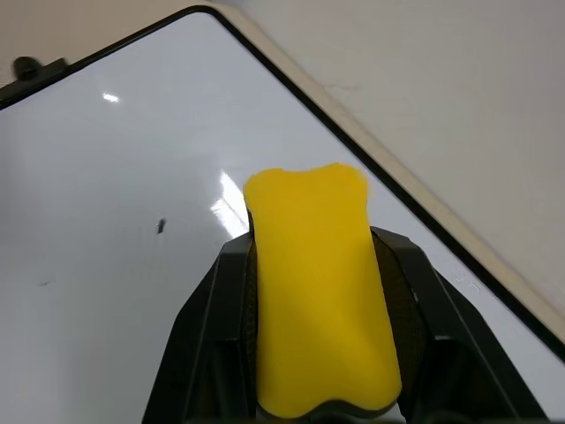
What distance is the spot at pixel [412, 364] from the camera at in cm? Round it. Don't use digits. Seven centimetres
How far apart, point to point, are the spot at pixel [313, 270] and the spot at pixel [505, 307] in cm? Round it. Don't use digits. Seven centimetres
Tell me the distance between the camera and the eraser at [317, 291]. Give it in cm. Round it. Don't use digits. Eight centimetres
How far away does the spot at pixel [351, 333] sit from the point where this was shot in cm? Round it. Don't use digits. Seven centimetres
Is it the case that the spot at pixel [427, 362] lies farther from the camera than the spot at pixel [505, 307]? Nope
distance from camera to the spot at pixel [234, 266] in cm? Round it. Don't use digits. Eight centimetres
